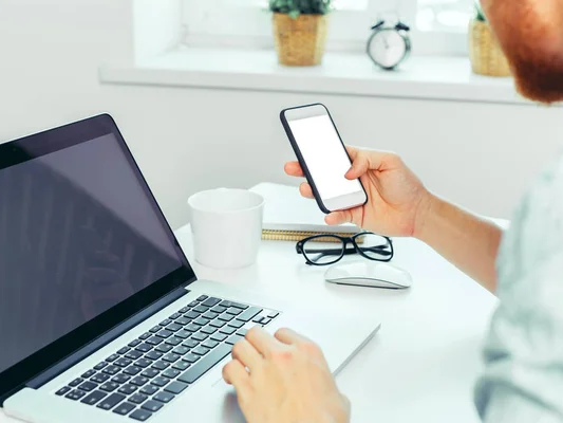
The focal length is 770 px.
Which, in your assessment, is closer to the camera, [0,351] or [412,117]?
[0,351]

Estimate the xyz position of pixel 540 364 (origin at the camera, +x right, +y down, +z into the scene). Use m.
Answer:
(0.14, 0.08, 0.43)

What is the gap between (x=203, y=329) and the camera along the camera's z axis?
2.66 ft

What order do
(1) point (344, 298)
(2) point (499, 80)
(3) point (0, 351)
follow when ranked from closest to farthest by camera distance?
(3) point (0, 351), (1) point (344, 298), (2) point (499, 80)

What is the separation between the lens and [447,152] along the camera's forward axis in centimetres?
162

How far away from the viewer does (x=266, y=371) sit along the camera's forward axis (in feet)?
2.23

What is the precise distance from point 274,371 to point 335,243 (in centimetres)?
47

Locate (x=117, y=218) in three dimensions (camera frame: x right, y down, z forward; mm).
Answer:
(-187, 8, 878)

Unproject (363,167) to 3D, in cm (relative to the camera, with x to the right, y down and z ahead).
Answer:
(11, -6, 102)

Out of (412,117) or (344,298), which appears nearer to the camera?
(344,298)

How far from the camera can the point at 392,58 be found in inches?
65.9

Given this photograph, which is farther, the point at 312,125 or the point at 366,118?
the point at 366,118

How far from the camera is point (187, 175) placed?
1.74 metres

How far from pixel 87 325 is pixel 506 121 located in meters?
1.08

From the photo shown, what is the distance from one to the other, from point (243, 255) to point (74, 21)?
897mm

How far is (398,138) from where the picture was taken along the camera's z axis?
64.1 inches

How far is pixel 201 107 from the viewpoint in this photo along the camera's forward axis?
1.68m

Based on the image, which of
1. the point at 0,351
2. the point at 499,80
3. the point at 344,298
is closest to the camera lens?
the point at 0,351

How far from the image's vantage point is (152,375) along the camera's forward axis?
0.71 meters

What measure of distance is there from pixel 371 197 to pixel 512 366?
63cm

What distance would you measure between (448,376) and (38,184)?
463mm

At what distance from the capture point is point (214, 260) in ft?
3.37

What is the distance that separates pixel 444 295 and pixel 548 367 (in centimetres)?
54
